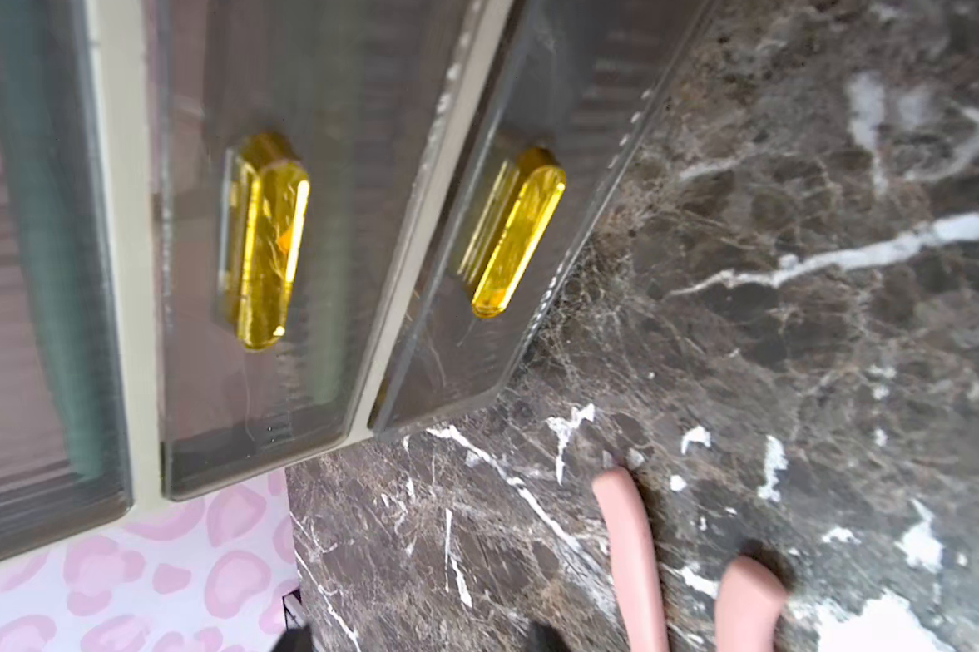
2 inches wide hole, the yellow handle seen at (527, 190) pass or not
Yes.

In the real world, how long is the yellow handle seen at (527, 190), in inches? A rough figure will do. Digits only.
2

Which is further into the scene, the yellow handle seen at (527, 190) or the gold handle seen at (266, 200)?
yellow handle

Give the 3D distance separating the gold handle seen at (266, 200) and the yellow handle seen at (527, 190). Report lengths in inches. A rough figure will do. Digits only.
3

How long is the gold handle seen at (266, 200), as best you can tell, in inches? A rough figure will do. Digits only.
2

